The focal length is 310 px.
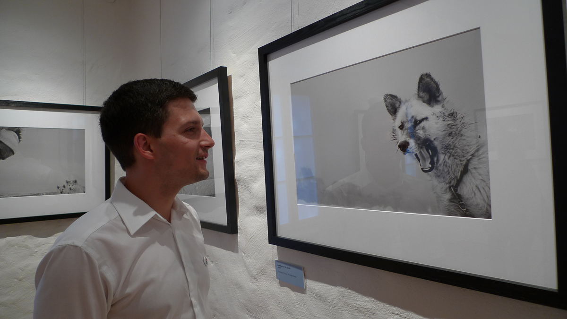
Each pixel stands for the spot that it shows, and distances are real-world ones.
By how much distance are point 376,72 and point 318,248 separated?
0.54 m

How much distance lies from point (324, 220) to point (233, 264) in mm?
598

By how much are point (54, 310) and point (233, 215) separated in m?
0.73

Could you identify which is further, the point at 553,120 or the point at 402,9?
the point at 402,9

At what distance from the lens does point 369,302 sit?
884mm

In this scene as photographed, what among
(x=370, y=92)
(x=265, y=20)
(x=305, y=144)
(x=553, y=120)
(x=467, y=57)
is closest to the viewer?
(x=553, y=120)

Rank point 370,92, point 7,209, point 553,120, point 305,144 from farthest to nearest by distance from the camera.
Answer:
1. point 7,209
2. point 305,144
3. point 370,92
4. point 553,120

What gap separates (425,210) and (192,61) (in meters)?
1.33

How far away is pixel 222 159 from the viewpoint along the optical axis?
1339mm

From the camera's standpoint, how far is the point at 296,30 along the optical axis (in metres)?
1.06

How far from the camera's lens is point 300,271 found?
3.46ft

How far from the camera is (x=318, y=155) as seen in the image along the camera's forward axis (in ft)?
3.16

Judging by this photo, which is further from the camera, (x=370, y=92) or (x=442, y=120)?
(x=370, y=92)

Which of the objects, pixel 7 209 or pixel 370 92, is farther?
pixel 7 209

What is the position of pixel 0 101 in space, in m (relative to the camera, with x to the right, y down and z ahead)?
(-1.51, -0.31, 1.65)

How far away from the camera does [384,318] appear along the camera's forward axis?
0.85 meters

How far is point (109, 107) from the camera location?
878 millimetres

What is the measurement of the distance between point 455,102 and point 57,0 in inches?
91.1

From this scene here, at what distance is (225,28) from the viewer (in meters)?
1.37

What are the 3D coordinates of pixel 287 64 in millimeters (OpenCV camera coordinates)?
(14, -326, 1051)

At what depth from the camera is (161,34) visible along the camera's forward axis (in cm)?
181

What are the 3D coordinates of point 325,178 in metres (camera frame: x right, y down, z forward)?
(0.13, 0.06, 0.95)

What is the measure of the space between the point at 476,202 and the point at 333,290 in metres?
0.51
